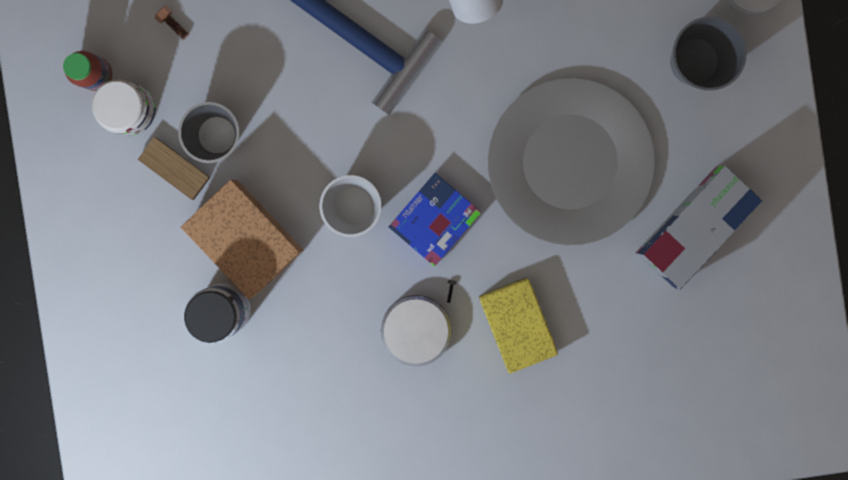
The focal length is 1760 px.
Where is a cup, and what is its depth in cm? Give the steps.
Location: (350, 206)
Edges: (350, 175), (350, 236)
Span in the image = 236 − 175 = 61 px
Real span ≈ 7.2 cm
Distance from the camera = focal length × real span ÷ span in the image = 1760 × 7.2 ÷ 61 = 207.7 cm
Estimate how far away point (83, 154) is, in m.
2.14
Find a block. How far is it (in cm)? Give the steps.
Location: (173, 168)
Edges: (146, 148), (201, 188)
Span in the image = √((201 − 146)² + (188 − 148)²) = 68 px
Real span ≈ 8.2 cm
Distance from the camera = focal length × real span ÷ span in the image = 1760 × 8.2 ÷ 68 = 212.2 cm
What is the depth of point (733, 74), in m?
2.04
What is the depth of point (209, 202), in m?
2.06
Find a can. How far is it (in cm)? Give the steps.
Location: (416, 330)
Edges: (416, 295), (416, 365)
Span in the image = 365 − 295 = 70 px
Real span ≈ 8.4 cm
Distance from the camera = focal length × real span ÷ span in the image = 1760 × 8.4 ÷ 70 = 211.2 cm
